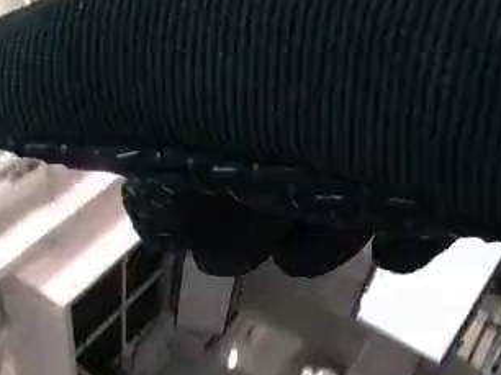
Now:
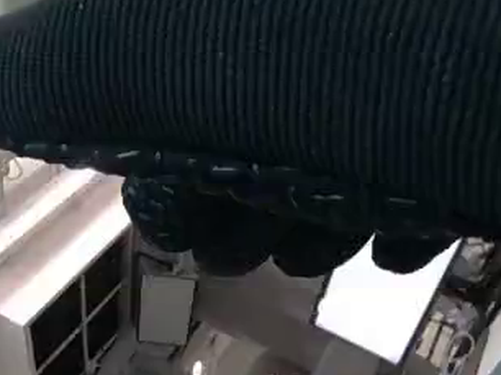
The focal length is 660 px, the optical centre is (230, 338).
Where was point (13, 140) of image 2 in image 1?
on the gripper
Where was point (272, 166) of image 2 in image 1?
on the gripper
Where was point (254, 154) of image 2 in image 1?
on the gripper
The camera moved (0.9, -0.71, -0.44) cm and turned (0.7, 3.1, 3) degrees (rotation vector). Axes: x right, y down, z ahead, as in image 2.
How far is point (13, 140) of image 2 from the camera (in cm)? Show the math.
In image 1: it moves with the camera, so can't triangulate
Depth ≈ 8.2 cm
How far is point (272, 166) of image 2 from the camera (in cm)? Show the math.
In image 1: it moves with the camera, so can't triangulate
Depth ≈ 7.0 cm
